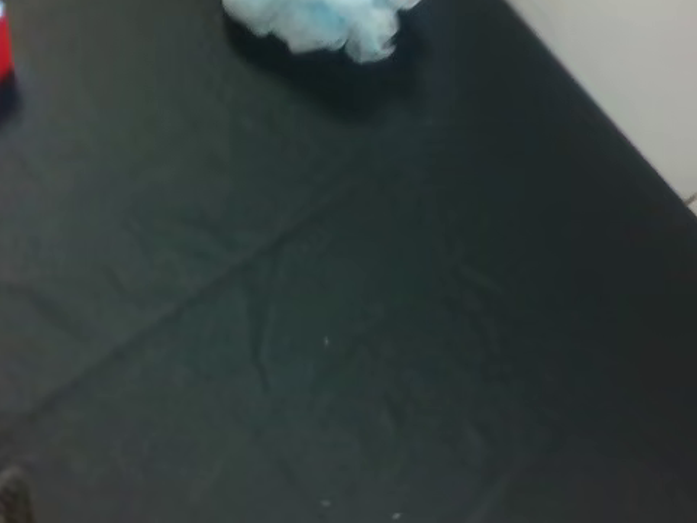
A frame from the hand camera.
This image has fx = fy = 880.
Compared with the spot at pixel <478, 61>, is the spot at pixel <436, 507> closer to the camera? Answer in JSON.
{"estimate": true}
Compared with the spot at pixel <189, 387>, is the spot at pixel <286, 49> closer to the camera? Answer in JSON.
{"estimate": false}
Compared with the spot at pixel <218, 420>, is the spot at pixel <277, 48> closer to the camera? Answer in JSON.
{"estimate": false}
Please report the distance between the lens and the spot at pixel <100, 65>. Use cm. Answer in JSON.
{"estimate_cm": 56.9}
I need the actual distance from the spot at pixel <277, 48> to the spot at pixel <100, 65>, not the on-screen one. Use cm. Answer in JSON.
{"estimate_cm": 12.1}
